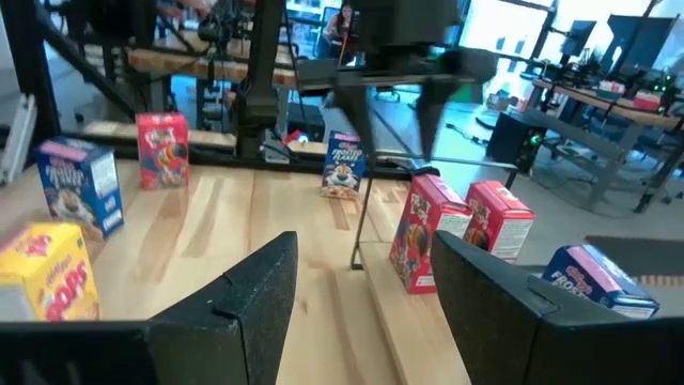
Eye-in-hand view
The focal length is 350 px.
Which way the yellow box near (48,293) moves to reach the red cereal box near (502,220), left or right in the image: right.
Along the image's vertical axis, the red cereal box near (502,220) is displaced from the yellow box near (48,293) in this direction: up.
